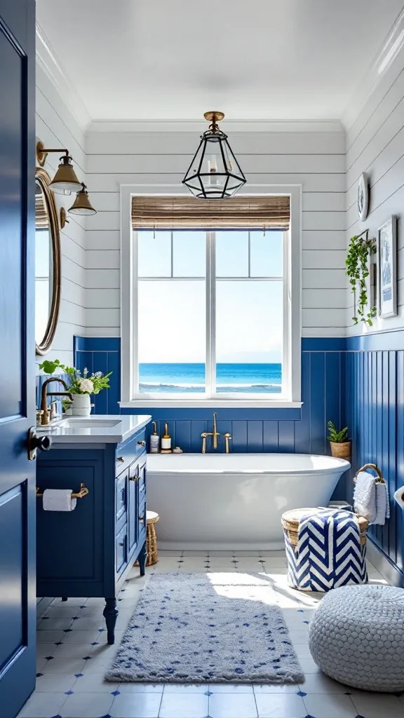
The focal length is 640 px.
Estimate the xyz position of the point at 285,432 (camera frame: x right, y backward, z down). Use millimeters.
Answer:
(640, -4895, 570)

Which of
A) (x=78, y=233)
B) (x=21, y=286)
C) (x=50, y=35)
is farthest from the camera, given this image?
(x=78, y=233)

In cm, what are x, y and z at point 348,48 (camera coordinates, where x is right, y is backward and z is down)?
(85, -369, -181)

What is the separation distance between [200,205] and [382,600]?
3.30 meters

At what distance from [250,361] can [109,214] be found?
7661mm

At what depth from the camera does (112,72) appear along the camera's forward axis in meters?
4.00

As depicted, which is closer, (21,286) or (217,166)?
(21,286)

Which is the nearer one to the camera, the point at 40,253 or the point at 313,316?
the point at 40,253

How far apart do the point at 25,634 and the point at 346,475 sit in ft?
10.6

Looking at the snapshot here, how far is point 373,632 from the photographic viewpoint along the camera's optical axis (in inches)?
95.8

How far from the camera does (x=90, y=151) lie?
16.1ft

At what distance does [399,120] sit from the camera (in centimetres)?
351

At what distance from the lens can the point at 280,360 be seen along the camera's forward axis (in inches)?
205

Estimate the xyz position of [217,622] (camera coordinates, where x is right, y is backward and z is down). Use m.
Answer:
(0.08, -3.09, 1.28)

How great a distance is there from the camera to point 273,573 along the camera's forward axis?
381 centimetres

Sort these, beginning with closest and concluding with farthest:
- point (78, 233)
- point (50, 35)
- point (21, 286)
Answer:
point (21, 286), point (50, 35), point (78, 233)

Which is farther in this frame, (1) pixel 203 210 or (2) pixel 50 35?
(1) pixel 203 210

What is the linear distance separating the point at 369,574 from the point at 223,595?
93 centimetres

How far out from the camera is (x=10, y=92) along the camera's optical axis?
6.43 ft

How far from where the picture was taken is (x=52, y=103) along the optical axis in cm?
392

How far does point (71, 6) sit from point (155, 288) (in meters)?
3.93

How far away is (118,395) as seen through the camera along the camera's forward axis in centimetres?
491

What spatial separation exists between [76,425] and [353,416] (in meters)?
2.09
